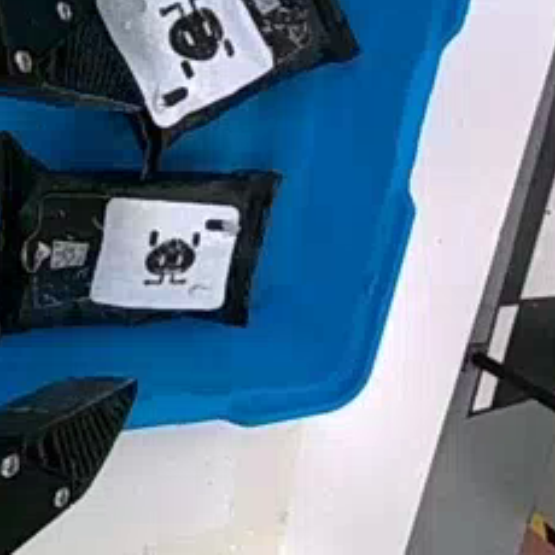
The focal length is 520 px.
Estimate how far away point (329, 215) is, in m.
0.30
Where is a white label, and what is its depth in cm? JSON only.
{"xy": [167, 240], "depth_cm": 25.2}
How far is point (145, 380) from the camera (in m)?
0.24
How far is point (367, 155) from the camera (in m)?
0.28
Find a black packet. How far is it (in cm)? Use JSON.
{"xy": [121, 249], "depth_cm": 24.1}
